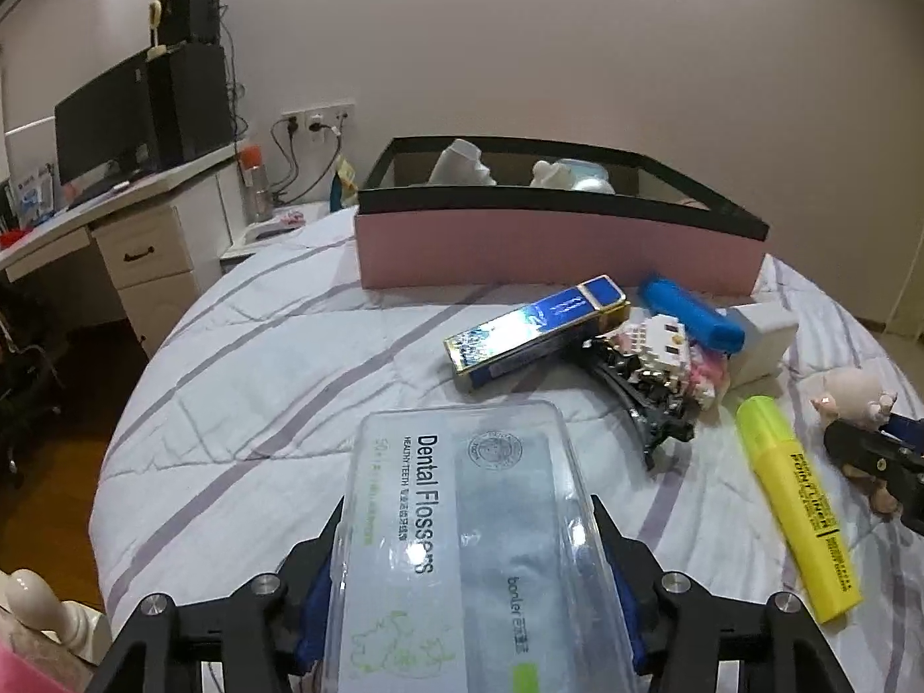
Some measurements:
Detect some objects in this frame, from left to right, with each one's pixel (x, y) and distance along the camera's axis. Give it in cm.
- white desk: [252, 239], 98.6 cm
- pink black storage box: [410, 231], 20.6 cm
- blue gold lipstick box: [489, 350], 15.8 cm
- white small box: [770, 329], 14.9 cm

